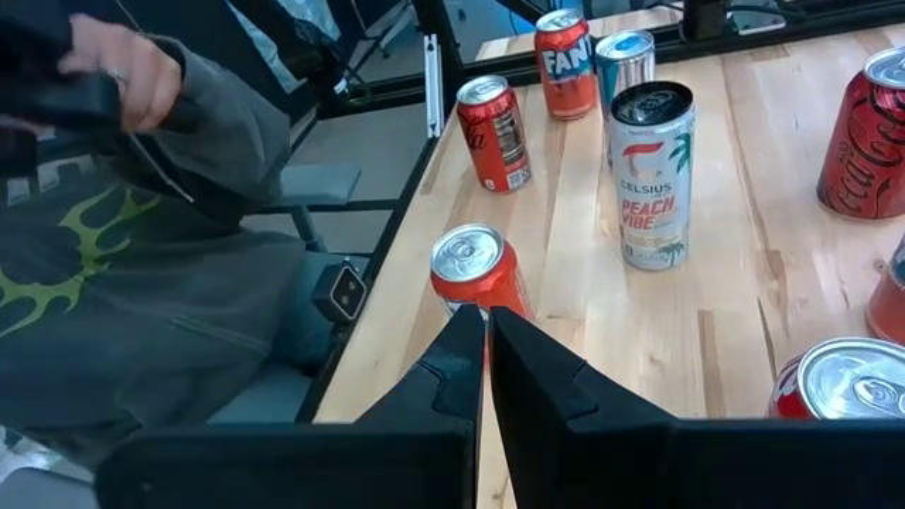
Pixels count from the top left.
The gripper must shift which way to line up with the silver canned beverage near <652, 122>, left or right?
right
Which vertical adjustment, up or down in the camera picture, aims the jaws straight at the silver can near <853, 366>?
down
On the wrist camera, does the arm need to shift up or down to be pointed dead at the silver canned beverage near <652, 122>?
up
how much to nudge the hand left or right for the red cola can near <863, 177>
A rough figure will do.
0.31 m right
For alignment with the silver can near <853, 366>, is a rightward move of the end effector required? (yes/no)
yes
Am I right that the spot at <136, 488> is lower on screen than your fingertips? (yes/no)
yes
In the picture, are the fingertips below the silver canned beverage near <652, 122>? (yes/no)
yes
